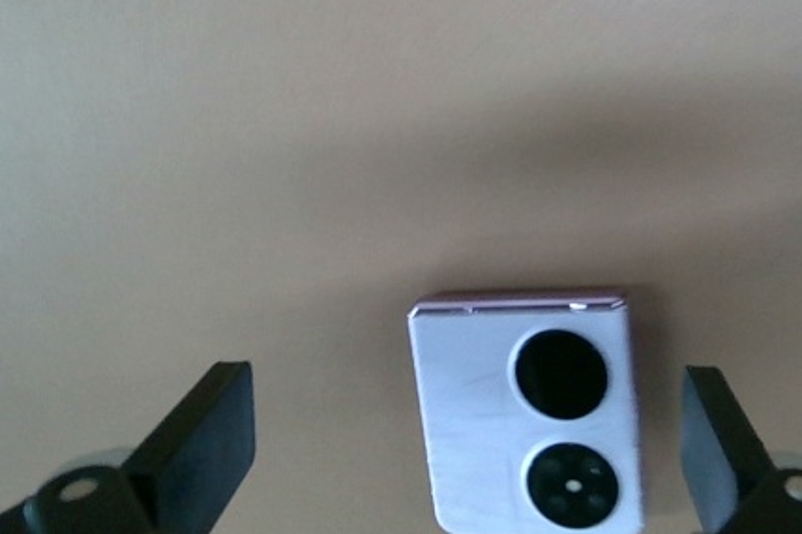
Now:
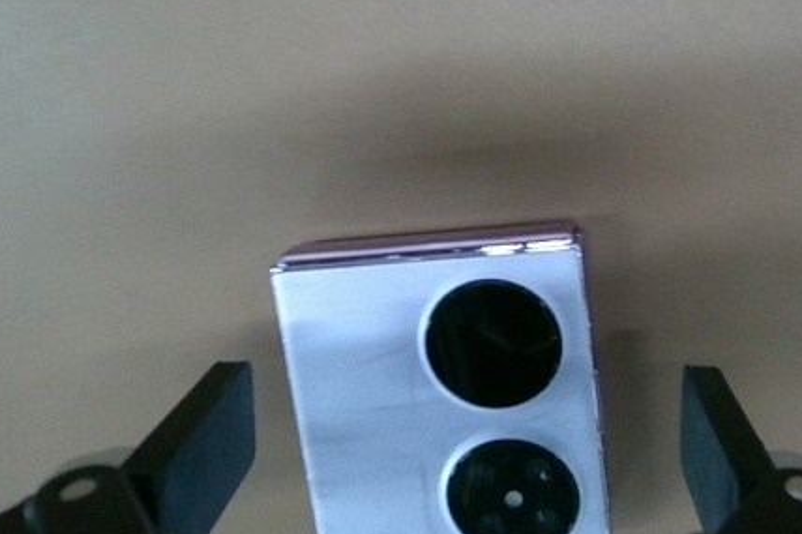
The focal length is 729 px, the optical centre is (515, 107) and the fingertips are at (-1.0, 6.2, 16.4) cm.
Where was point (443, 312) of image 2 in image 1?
[526, 349]
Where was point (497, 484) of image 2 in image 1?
[562, 474]
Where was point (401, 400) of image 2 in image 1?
[495, 410]
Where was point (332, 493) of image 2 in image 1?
[444, 473]
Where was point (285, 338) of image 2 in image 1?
[416, 362]
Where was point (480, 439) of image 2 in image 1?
[551, 441]
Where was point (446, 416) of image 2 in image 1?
[527, 424]
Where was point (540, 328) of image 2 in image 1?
[596, 363]
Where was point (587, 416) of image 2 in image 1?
[628, 429]
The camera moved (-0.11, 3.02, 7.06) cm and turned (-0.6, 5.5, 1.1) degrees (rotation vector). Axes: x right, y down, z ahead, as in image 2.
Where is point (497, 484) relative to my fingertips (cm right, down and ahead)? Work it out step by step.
In image 1: (562, 474)
Lens distortion: small, but there's too little parallax to triangulate reliably
Estimated depth ~ 17.2 cm
Right of the camera = (x - centre x) * depth / focal length = (497 - 515) * 17.2 / 729 = -0.4 cm
Down from the camera = (y - centre y) * depth / focal length = (484 - 107) * 17.2 / 729 = 8.9 cm
From the fingertips = (right, down, depth) - fingertips = (-0.4, 8.9, 17.2) - (-1.0, 6.2, 16.4) = (0.6, 2.7, 0.8) cm
Between the fingers? no
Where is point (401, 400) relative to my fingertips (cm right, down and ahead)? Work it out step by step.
In image 1: (495, 410)
Lens distortion: small
Corrected for the turn = (495, 410) rotated by (0.6, -5.5, -1.1) degrees = (431, 404)
Parallax in x = 431 - 401 = 30 px
Pixels from centre = 431 - 515 = -84 px
Depth = (focal length * move right - pixels from centre * move ahead) / parallax = (729 * (-0.11) - (-84) * 7.06) / 30 = (-80.19 - (-593.04)) / 30 = 512.85 / 30 = 17.1 cm
Right of the camera = (x - centre x) * depth / focal length = (401 - 515) * 17.1 / 729 = -2.7 cm
Down from the camera = (y - centre y) * depth / focal length = (400 - 107) * 17.1 / 729 = 6.9 cm
From the fingertips = (right, down, depth) - fingertips = (-2.7, 6.9, 17.1) - (-1.0, 6.2, 16.4) = (-1.7, 0.7, 0.7) cm
Between the fingers? maybe
